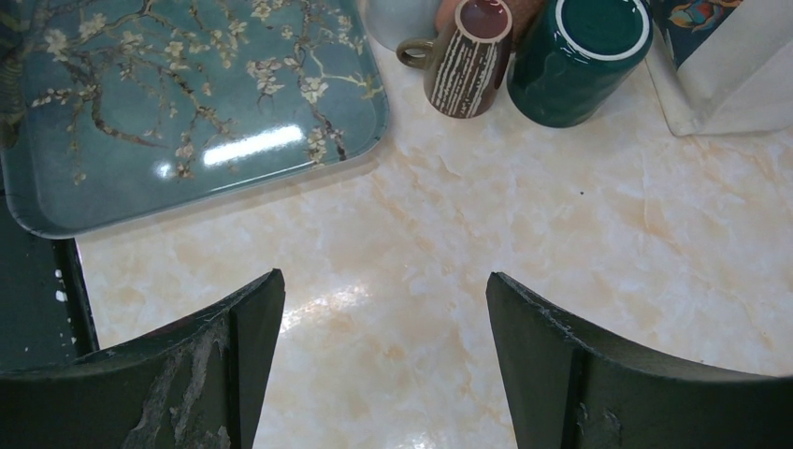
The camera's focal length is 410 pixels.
How long is a straight line from the fingertips to the dark green mug? Round it.
24 cm.
What is the current distance between the fingertips and the bag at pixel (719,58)? Round it.
35 cm.
How far would my fingertips travel in a straight line to get to the tray at pixel (199,97)? Round it.
29 cm.
